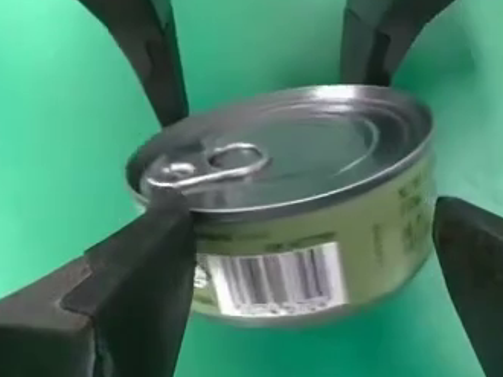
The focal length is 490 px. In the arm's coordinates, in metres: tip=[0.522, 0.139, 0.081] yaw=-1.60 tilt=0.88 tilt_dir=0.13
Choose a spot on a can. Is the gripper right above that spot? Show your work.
Can: pixel (313, 173)
Where the gripper would land: (319, 212)
Error right in the image ~ 0.000 m
Error up in the image ~ 0.007 m
Image right, in the arm's axes = (cos(yaw), sin(yaw)) = (cos(-1.60), sin(-1.60)) = (-0.029, -1.000)
Image up, in the arm's axes = (-sin(yaw), cos(yaw)) = (1.000, -0.029)
Move = error right * image right + error up * image up = 0.000 * (-0.029, -1.000) + 0.007 * (1.000, -0.029) = (0.007, 0.000) m
Target = tip + move = (0.522, 0.139) + (0.007, 0.000) = (0.529, 0.139) m
Length of the move = sqrt(0.007**2 + 0.000**2) = 0.007 m
Lined up (within 0.02 m)? 0.007 < 0.02, so yes
